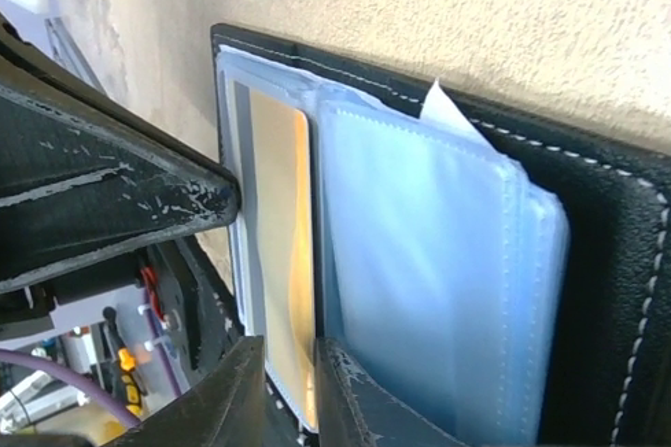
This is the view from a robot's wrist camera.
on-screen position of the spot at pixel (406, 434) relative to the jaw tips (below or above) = below
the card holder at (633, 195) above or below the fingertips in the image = above
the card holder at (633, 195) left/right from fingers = 1.6 in to the right
